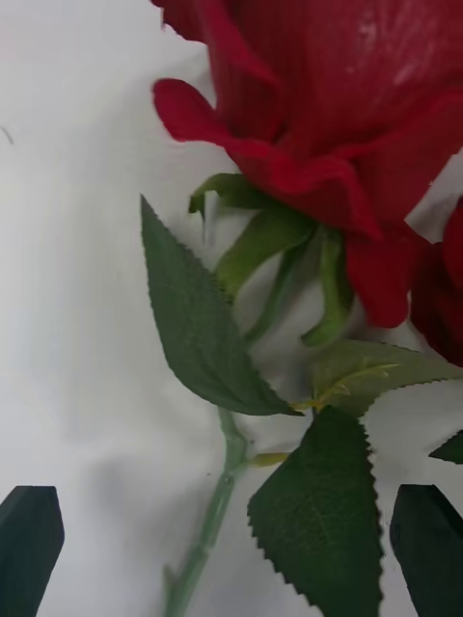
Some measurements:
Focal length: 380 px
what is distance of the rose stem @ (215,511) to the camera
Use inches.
5.2
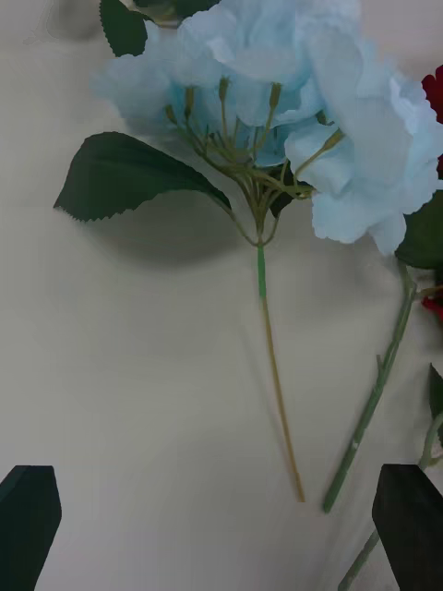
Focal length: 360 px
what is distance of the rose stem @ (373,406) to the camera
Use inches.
10.0
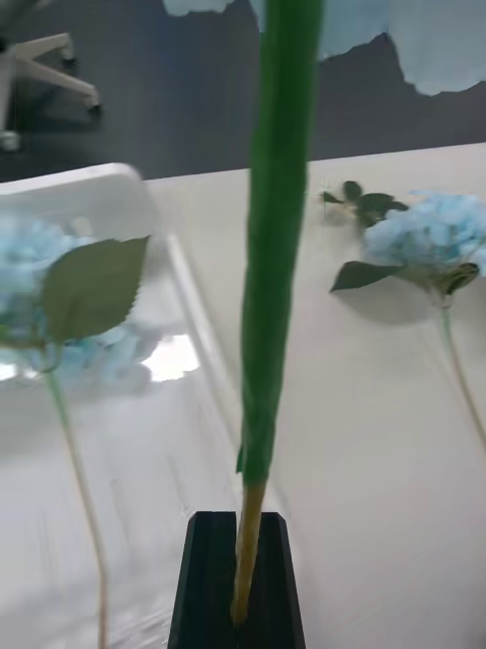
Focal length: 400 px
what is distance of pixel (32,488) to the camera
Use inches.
12.8
